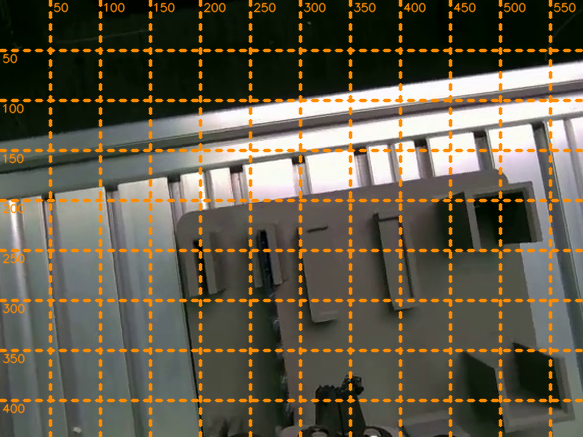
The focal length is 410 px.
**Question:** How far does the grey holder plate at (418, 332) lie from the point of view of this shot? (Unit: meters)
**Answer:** about 0.246 m

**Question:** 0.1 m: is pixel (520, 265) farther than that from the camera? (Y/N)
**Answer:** Y

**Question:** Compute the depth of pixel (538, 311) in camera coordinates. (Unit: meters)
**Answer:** about 0.253 m

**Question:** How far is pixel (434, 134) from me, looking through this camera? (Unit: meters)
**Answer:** about 0.263 m

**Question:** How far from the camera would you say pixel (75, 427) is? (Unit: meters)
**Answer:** about 0.249 m

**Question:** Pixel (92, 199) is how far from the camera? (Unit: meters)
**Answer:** about 0.258 m

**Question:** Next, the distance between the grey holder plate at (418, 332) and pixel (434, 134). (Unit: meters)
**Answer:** about 0.126 m

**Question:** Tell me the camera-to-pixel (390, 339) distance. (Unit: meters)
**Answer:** about 0.246 m

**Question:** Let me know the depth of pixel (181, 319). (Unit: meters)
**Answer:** about 0.252 m

